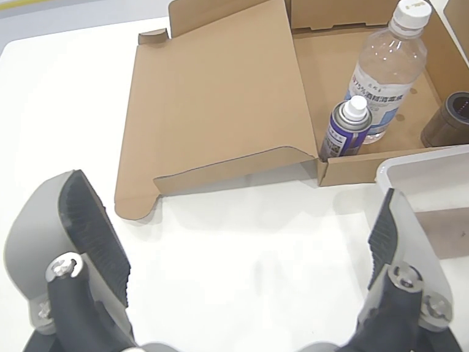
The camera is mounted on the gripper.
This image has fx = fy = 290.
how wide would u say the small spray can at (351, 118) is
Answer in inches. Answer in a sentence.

A gripper closing on the small spray can at (351, 118) needs an opening of about 1.6 inches.

